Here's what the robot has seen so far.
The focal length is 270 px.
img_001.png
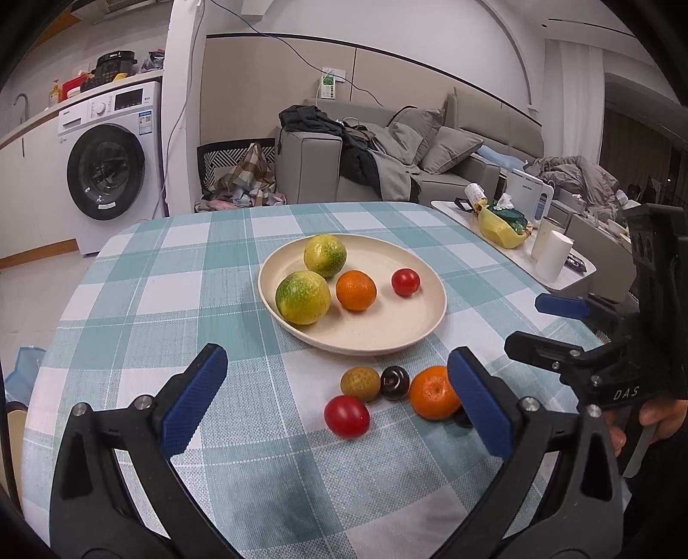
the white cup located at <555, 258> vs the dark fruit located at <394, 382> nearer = the dark fruit
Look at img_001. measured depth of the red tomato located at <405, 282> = 279 mm
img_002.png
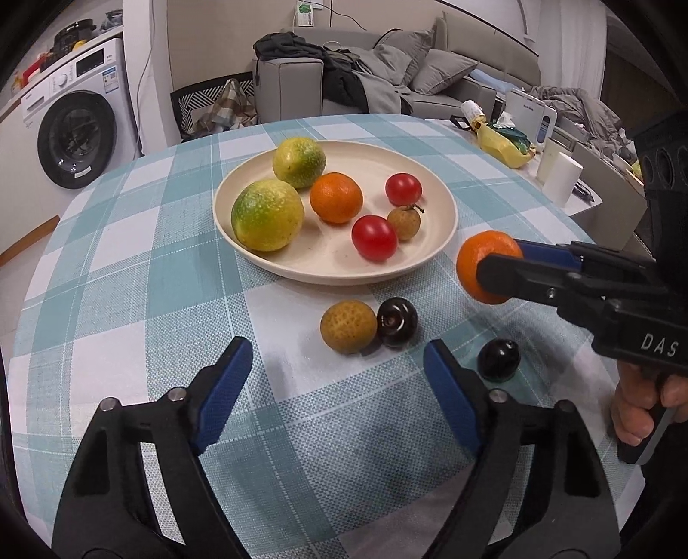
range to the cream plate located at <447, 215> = 195 mm
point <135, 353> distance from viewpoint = 125 mm
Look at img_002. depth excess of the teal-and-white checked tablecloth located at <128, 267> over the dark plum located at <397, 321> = 40 mm
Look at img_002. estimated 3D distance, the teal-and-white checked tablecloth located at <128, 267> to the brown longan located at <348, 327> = 187 mm
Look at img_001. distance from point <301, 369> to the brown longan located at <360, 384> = 56 mm
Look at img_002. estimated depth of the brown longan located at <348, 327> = 123 mm
